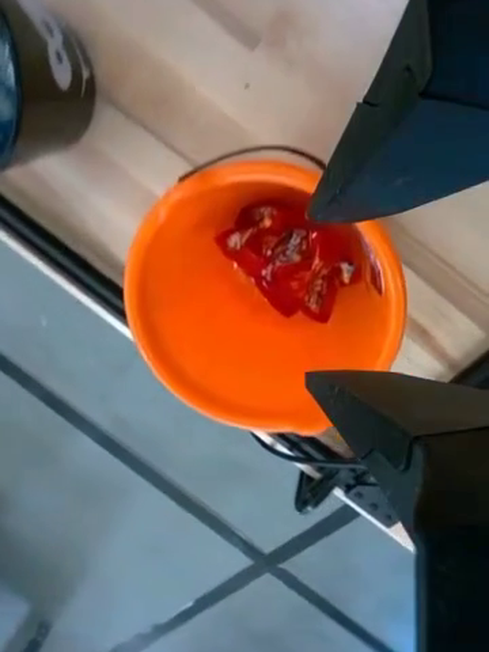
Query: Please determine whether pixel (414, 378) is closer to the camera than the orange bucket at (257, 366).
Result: Yep
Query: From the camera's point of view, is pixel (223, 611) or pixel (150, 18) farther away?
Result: Pixel (223, 611)
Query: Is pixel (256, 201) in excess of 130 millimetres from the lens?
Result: Yep
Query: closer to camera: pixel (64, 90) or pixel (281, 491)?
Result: Pixel (64, 90)
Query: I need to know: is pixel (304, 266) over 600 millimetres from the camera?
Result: Nope
